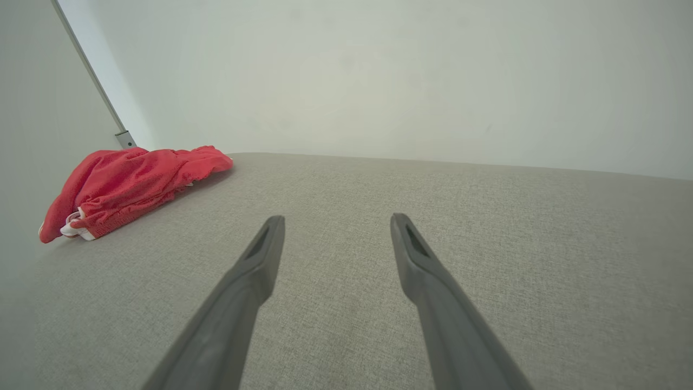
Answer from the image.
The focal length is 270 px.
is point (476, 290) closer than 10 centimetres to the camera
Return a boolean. False
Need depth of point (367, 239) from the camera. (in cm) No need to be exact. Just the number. 25
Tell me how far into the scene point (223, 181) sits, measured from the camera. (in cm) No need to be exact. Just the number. 44
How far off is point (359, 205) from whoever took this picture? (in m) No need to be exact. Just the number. 0.30
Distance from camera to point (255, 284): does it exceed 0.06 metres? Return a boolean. True
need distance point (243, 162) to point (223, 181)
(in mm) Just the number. 96
